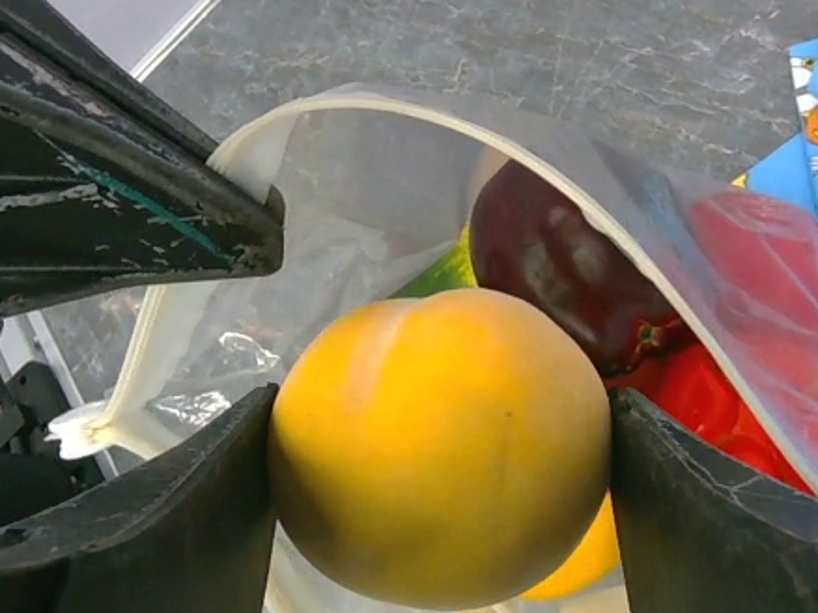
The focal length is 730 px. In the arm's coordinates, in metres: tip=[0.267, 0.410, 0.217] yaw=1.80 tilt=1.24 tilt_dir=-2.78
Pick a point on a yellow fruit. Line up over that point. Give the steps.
Yellow fruit: pixel (441, 438)
Where the gripper would land: (446, 396)
Offset right in the picture ≈ 0.012 m
Offset up in the picture ≈ -0.014 m
Picture right, in the arm's axes = (cos(yaw), sin(yaw)) = (cos(1.80), sin(1.80)) = (-0.227, 0.974)
Picture up, in the arm's axes = (-sin(yaw), cos(yaw)) = (-0.974, -0.227)
Move = offset right × picture right + offset up × picture up = 0.012 × (-0.227, 0.974) + (-0.014) × (-0.974, -0.227) = (0.011, 0.015) m
New position = tip + move = (0.267, 0.410) + (0.011, 0.015) = (0.278, 0.425) m
Distance to move = √(0.011² + 0.015²) = 0.019 m
Already lined up (within 0.02 m)? 0.019 < 0.02, so yes
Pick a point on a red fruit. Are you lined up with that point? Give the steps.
Red fruit: pixel (536, 251)
Where the gripper would land: (446, 396)
Offset right in the picture ≈ 0.003 m
Offset up in the picture ≈ 0.061 m
Picture right, in the arm's axes = (cos(yaw), sin(yaw)) = (cos(1.80), sin(1.80)) = (-0.227, 0.974)
Picture up, in the arm's axes = (-sin(yaw), cos(yaw)) = (-0.974, -0.227)
Move = offset right × picture right + offset up × picture up = 0.003 × (-0.227, 0.974) + 0.061 × (-0.974, -0.227) = (-0.060, -0.011) m
New position = tip + move = (0.267, 0.410) + (-0.060, -0.011) = (0.207, 0.399) m
Distance to move = √((-0.060)² + (-0.011)²) = 0.061 m
Lined up (within 0.02 m)? 0.061 ≥ 0.02, so no
